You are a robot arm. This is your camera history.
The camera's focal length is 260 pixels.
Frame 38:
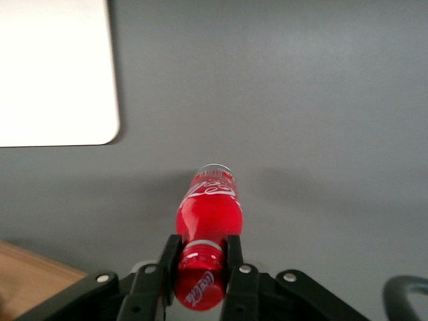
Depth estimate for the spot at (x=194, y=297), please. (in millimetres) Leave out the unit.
120

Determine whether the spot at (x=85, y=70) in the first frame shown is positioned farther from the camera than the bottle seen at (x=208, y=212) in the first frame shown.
Yes.

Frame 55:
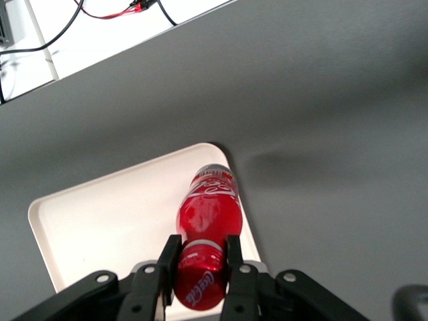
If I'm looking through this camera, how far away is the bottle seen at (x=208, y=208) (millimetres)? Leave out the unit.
164

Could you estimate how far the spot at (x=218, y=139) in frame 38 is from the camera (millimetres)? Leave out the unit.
415

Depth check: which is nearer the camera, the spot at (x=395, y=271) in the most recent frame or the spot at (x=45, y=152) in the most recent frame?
spot at (x=395, y=271) in the most recent frame

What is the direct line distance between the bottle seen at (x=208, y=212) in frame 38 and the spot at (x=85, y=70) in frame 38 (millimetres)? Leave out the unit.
360

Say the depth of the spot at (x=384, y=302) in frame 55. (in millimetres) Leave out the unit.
360

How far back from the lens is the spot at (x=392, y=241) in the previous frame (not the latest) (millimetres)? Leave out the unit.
427

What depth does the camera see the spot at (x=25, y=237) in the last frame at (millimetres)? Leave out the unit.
457

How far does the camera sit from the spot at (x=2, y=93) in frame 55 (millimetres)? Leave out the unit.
466

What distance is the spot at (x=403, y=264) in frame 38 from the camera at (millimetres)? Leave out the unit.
434

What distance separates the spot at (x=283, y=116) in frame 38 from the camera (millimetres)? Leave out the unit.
403

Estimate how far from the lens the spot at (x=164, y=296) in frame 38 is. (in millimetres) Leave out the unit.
106

